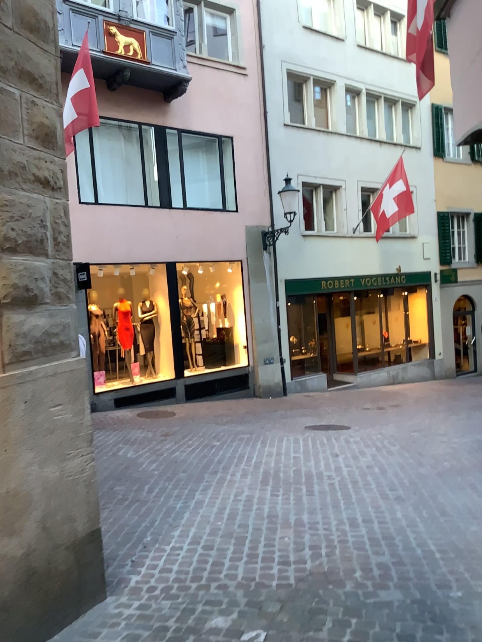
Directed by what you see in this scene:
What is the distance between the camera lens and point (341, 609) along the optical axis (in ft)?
9.18

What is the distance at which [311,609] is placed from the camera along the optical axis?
281 centimetres

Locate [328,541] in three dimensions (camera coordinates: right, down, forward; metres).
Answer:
(0.61, 1.56, 3.67)

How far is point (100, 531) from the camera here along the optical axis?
4.02 m

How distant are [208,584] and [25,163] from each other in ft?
8.33

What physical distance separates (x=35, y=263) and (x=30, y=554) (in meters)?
1.39

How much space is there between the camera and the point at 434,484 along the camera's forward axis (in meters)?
4.78

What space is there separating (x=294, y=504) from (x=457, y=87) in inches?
131

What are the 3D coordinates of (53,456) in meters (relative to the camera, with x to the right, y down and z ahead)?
(-0.95, 0.72, 2.72)

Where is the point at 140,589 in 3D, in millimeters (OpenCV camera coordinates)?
(-581, 1613, 3141)

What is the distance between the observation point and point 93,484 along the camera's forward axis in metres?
3.06

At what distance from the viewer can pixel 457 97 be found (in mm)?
3568

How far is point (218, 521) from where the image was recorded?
13.5 feet

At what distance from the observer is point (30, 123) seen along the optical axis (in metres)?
2.69

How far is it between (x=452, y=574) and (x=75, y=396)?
244 centimetres

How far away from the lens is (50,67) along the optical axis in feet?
9.35
